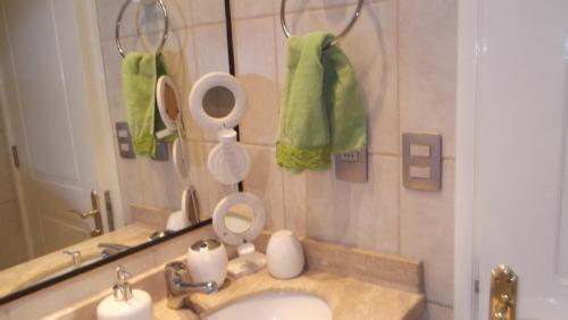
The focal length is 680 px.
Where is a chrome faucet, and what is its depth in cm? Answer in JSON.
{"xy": [183, 285], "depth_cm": 139.6}
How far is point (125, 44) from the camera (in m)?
1.437
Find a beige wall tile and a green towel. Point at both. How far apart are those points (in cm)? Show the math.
Beige wall tile: pixel (431, 234), depth ≈ 136.5 cm
Green towel: pixel (318, 106), depth ≈ 132.4 cm
Gap in the image plane ≈ 34.2 cm
Depth gap = 136.5 − 132.4 = 4.1 cm
Straight-line distance = √(gap in the image plane² + depth gap²) = √(34.2² + 4.1²) = 34.4 cm
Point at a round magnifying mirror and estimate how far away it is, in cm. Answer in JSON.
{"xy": [217, 101], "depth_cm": 156.9}
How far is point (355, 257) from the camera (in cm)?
146.0
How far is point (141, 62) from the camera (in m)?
1.465
